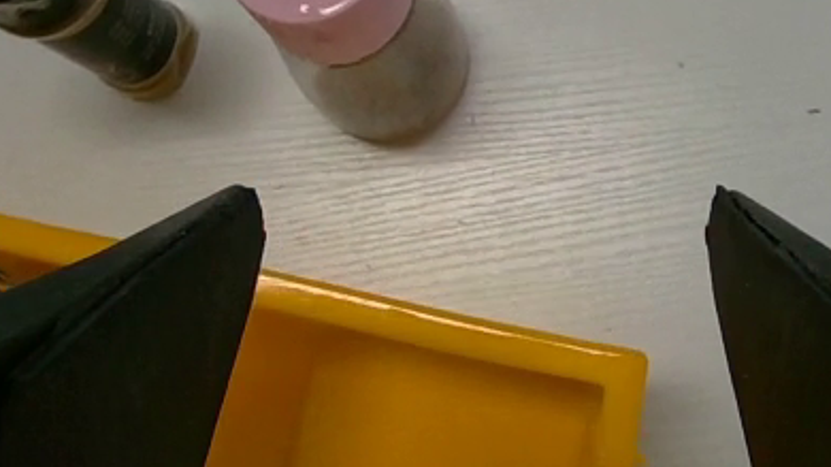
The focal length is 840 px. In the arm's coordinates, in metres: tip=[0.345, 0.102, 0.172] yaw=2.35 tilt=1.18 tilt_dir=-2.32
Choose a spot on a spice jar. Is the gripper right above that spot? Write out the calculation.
Spice jar: at (369, 35)
Where the gripper would land: (535, 287)
Error right in the image ≈ -0.042 m
Error up in the image ≈ 0.061 m
Image right, in the arm's axes = (cos(yaw), sin(yaw)) = (cos(2.35), sin(2.35)) = (-0.703, 0.711)
Image up, in the arm's axes = (-sin(yaw), cos(yaw)) = (-0.711, -0.703)
Move = error right · image right + error up · image up = -0.042 · (-0.703, 0.711) + 0.061 · (-0.711, -0.703) = (-0.014, -0.073) m
New position = tip + move = (0.345, 0.102) + (-0.014, -0.073) = (0.331, 0.029) m
Length of the move = √((-0.014)² + (-0.073)²) = 0.074 m
Lined up (within 0.02 m)? 0.074 ≥ 0.02, so no
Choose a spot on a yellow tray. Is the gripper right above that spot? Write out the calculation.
Yellow tray: at (412, 461)
Where the gripper would land: (535, 287)
Error right in the image ≈ -0.042 m
Error up in the image ≈ -0.060 m
Image right, in the arm's axes = (cos(yaw), sin(yaw)) = (cos(2.35), sin(2.35)) = (-0.703, 0.711)
Image up, in the arm's axes = (-sin(yaw), cos(yaw)) = (-0.711, -0.703)
Move = error right · image right + error up · image up = -0.042 · (-0.703, 0.711) + (-0.060) · (-0.711, -0.703) = (0.072, 0.012) m
New position = tip + move = (0.345, 0.102) + (0.072, 0.012) = (0.417, 0.114) m
Length of the move = √(0.072² + 0.012²) = 0.073 m
Lined up (within 0.02 m)? 0.073 ≥ 0.02, so no
